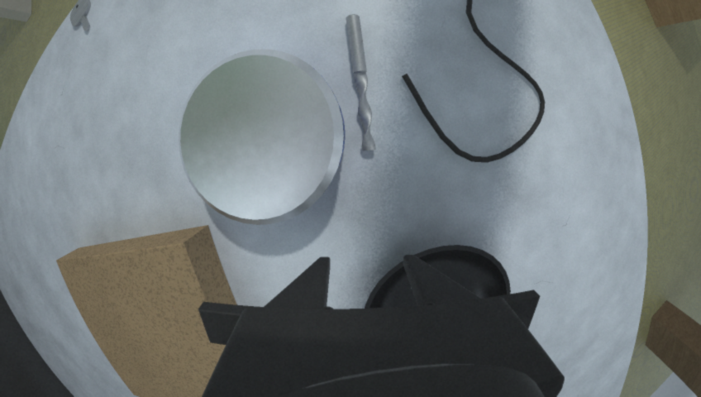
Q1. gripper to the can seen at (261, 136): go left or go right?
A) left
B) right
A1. A)

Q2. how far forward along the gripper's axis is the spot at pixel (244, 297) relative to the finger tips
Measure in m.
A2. 0.025 m

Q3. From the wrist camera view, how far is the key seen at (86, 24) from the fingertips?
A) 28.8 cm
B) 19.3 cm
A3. A)

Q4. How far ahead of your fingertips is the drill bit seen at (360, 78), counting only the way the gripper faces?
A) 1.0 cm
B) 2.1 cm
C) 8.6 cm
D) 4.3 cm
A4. B)

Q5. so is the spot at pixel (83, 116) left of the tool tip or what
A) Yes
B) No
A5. A)

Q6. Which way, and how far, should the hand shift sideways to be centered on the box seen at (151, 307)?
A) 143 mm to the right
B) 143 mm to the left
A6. B)

